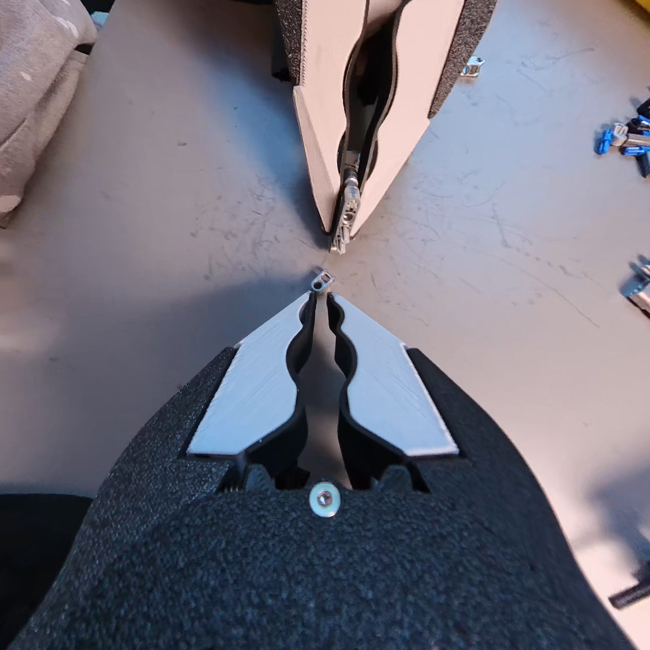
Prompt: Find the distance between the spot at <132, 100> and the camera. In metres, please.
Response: 0.192 metres.

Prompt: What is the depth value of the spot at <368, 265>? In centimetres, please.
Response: 16.7 centimetres.

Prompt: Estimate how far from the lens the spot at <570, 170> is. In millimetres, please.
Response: 180 millimetres.

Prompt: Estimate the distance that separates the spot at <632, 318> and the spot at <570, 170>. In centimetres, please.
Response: 10.2 centimetres.

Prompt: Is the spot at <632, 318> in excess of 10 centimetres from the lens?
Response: Yep.

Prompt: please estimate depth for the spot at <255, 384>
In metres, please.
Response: 0.082 metres.

